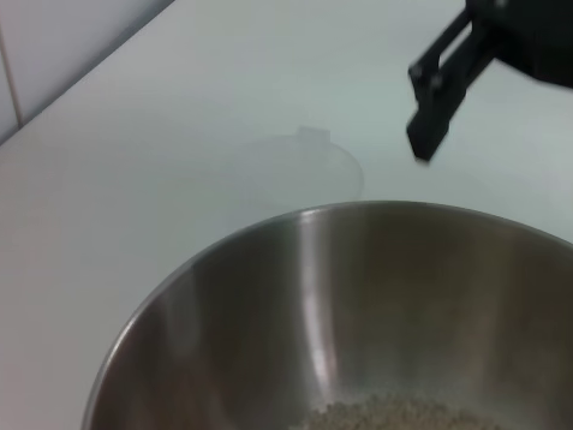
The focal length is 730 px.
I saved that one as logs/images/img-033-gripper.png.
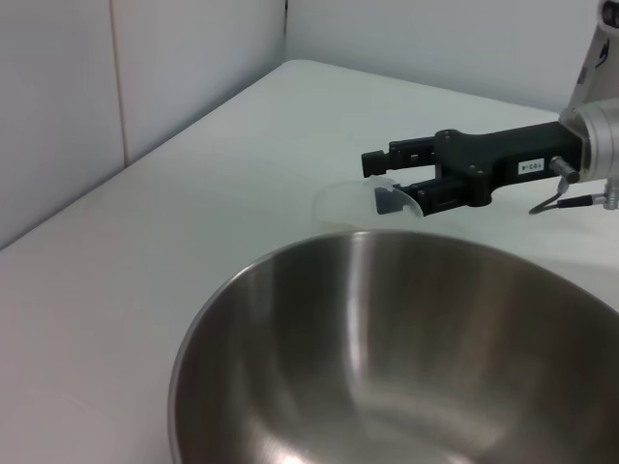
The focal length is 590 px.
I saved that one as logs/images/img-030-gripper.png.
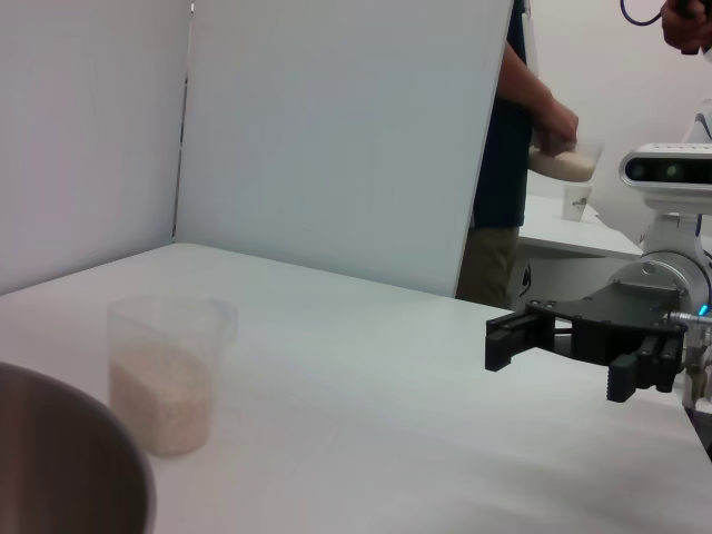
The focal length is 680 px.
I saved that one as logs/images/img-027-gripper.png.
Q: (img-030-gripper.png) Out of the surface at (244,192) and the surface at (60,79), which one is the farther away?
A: The surface at (244,192) is further away.
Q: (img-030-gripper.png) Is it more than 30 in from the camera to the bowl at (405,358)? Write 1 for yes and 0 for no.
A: 0
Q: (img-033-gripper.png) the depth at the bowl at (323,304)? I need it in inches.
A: Close to 12.9 in.
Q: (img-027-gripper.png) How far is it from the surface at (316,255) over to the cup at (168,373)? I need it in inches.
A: I'd say 19.9 in.
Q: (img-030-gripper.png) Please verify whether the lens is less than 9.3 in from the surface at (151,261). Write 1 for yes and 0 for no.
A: 0
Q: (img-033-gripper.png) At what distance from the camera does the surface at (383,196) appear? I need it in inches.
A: The surface at (383,196) sits about 18.3 in away.
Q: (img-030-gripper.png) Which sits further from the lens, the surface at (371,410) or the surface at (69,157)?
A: I'd go with the surface at (69,157).
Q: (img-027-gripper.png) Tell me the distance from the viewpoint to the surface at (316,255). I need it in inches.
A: Somewhere near 33.9 in.
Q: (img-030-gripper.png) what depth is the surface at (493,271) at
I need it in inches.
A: 12.7 in from the camera.
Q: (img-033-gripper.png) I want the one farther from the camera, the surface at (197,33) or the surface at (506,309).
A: The surface at (197,33) lies farther out.
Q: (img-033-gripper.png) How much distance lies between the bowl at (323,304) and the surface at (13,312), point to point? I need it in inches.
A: Close to 6.7 in.
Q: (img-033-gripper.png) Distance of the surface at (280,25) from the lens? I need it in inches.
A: Estimated at 25.7 in.
